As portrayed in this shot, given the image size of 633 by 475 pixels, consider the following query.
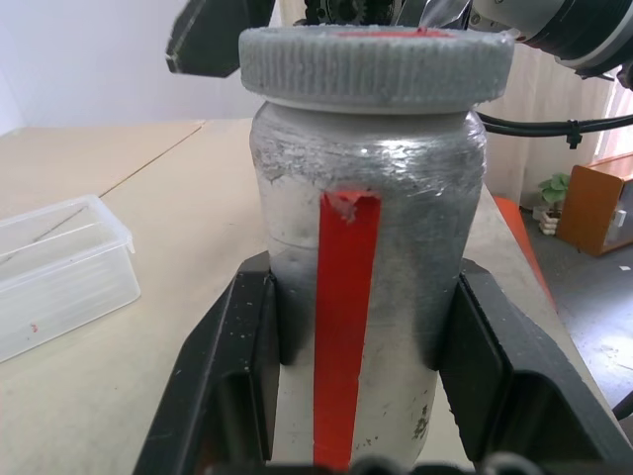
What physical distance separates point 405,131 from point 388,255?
20 mm

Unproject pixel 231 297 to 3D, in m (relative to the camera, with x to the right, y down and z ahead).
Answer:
(-0.016, 0.011, 0.072)

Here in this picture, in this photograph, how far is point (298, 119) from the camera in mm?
63

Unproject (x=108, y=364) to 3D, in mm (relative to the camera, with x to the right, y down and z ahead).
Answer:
(-106, 64, 197)

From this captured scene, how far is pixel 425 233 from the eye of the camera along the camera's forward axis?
64 mm

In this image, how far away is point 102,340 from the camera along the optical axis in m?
0.211

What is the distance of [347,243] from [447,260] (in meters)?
0.019

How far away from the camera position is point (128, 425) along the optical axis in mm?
164

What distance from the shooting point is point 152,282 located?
0.253 meters

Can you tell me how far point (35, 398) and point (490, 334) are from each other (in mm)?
208

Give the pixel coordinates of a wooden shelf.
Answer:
(584, 203)

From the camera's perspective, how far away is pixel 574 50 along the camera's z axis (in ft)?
0.787

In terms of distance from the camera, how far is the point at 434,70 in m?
0.056

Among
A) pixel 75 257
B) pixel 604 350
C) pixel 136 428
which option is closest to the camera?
pixel 136 428

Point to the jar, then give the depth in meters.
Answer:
(365,267), 0.064 meters

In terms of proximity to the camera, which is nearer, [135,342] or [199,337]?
[199,337]

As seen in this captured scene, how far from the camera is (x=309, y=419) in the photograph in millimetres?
86

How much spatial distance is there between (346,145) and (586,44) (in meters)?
0.257

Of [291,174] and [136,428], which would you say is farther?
[136,428]
